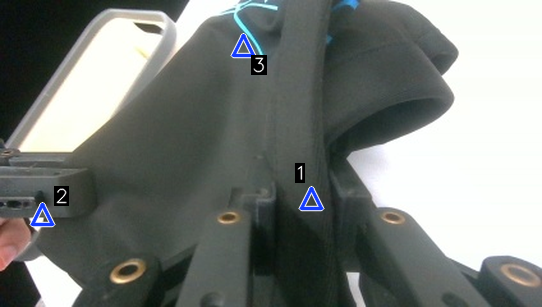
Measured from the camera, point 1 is 7.7 centimetres away.
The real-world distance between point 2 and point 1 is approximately 11.4 centimetres.
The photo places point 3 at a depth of 13.4 centimetres.
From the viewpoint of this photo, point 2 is 11.5 centimetres away.
